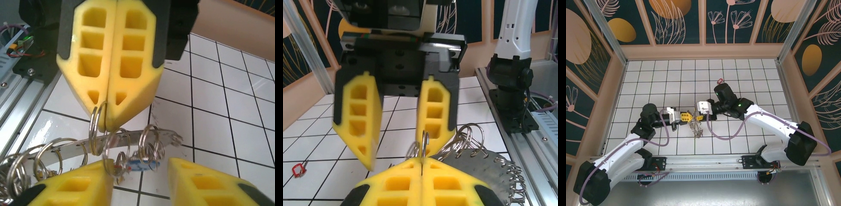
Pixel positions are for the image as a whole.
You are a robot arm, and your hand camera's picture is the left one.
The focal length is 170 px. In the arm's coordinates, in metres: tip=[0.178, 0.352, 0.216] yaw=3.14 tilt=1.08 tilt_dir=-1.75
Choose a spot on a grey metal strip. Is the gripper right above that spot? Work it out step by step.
Grey metal strip: at (134, 136)
Where the gripper would land: (100, 200)
Error right in the image: about -0.004 m
Error up in the image: about 0.017 m
Image right, in the arm's axes = (cos(yaw), sin(yaw)) = (cos(3.14), sin(3.14)) = (-1.000, 0.002)
Image up, in the arm's axes = (-sin(yaw), cos(yaw)) = (-0.002, -1.000)
Move = error right * image right + error up * image up = -0.004 * (-1.000, 0.002) + 0.017 * (-0.002, -1.000) = (0.004, -0.017) m
New position = tip + move = (0.178, 0.352) + (0.004, -0.017) = (0.182, 0.335) m
Distance to move = sqrt(0.004^2 + (-0.017)^2) = 0.017 m
Lined up (within 0.02 m)? 0.017 < 0.02, so yes
